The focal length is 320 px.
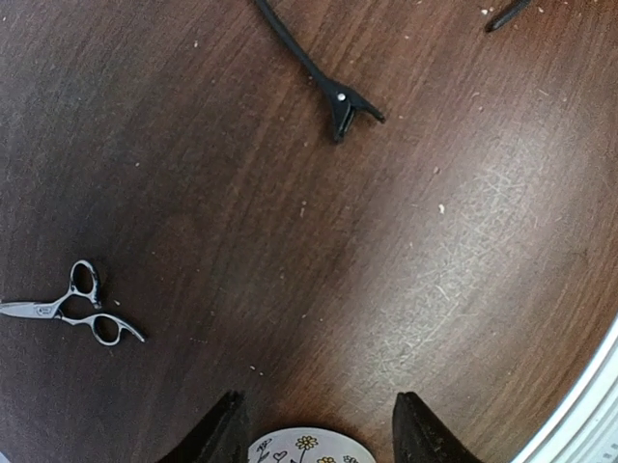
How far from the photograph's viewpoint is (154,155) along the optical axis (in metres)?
0.161

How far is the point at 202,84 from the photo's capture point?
0.155 m

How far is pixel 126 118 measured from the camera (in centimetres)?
16.0

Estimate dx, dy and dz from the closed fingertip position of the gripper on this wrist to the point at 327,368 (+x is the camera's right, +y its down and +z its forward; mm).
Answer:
(5, 17, 75)

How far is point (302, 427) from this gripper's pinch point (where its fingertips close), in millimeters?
100

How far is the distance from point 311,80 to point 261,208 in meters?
0.070

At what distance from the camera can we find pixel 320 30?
0.483 feet

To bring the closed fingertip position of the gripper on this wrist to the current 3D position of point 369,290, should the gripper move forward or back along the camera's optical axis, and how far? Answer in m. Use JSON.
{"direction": "forward", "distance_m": 0.068}

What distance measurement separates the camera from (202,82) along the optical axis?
15.5 centimetres

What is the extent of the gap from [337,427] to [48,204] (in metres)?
0.239

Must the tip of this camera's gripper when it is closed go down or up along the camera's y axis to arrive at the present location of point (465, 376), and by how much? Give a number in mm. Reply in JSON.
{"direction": "down", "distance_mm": 25}

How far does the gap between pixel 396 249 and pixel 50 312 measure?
23.5cm

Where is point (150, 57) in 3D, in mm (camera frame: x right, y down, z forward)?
(-99, -109, 154)

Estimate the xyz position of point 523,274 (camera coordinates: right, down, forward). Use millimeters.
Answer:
(114, 18, 154)

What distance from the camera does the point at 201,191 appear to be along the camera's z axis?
161 mm

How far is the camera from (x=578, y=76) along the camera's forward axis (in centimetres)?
13.7

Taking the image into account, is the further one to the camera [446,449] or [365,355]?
[365,355]

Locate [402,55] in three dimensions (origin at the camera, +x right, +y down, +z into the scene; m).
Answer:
(0.044, -0.096, 0.146)

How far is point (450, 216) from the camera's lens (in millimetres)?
154

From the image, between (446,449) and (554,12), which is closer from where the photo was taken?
(446,449)

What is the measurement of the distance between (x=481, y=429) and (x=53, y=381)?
32.3 cm

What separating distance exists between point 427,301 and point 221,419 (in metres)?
0.119

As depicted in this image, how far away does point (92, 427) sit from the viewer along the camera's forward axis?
191 mm

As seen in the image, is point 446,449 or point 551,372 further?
point 551,372

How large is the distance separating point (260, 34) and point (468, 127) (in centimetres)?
12.1
